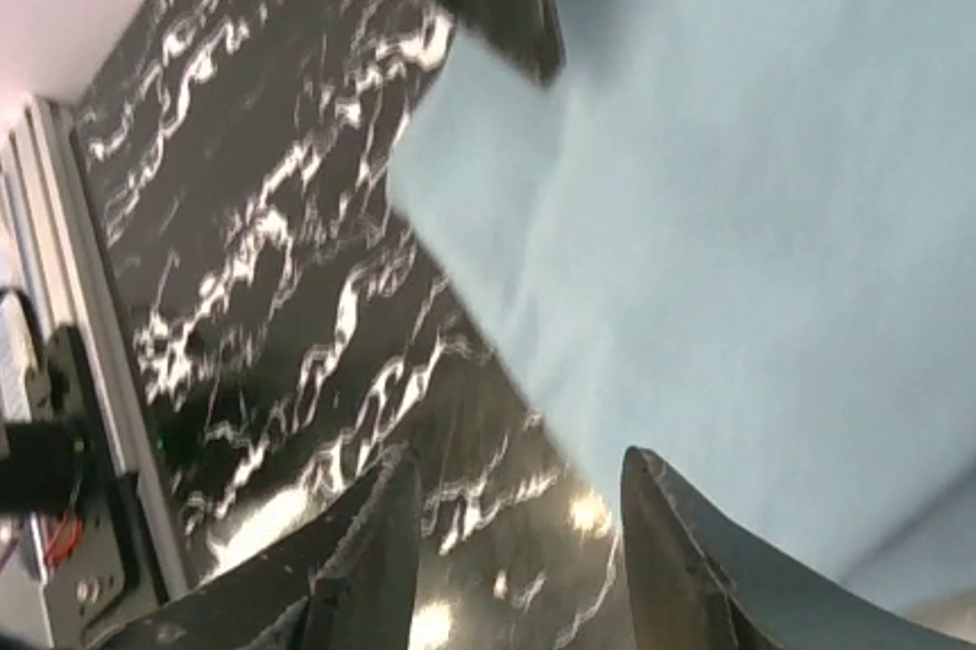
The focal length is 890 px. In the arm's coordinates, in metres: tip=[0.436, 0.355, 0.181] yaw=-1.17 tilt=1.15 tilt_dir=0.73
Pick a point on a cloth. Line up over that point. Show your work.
Cloth: pixel (861, 227)
Going straight down, the gripper lands at: (820, 480)
Error right in the picture: about 0.020 m
Error up in the picture: about 0.074 m
Picture right, in the arm's axes = (cos(yaw), sin(yaw)) = (cos(-1.17), sin(-1.17)) = (0.390, -0.921)
Picture up, in the arm's axes = (-sin(yaw), cos(yaw)) = (0.921, 0.390)
Move = error right * picture right + error up * picture up = 0.020 * (0.390, -0.921) + 0.074 * (0.921, 0.390) = (0.076, 0.010) m
New position = tip + move = (0.436, 0.355) + (0.076, 0.010) = (0.512, 0.365) m
Distance to move = sqrt(0.076^2 + 0.010^2) = 0.077 m
Lined up to begin with (within 0.02 m)? 0.077 >= 0.02, so no
